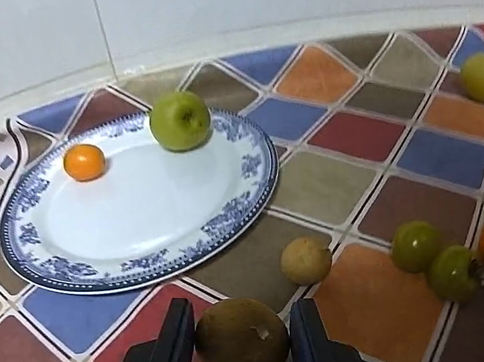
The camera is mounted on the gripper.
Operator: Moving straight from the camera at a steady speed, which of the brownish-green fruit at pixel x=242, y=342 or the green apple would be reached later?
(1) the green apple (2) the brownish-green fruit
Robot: 1
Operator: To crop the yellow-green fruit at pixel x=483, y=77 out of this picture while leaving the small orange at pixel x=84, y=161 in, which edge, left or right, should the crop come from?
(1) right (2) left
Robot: 1
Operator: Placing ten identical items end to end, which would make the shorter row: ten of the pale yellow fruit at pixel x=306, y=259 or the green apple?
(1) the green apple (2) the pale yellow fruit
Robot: 2
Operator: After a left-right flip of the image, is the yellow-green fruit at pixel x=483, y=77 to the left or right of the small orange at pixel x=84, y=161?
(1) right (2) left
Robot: 2
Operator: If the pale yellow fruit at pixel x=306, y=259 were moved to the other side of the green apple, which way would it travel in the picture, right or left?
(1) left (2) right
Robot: 1
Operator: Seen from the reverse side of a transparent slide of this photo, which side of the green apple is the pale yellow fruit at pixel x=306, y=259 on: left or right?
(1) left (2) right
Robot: 1
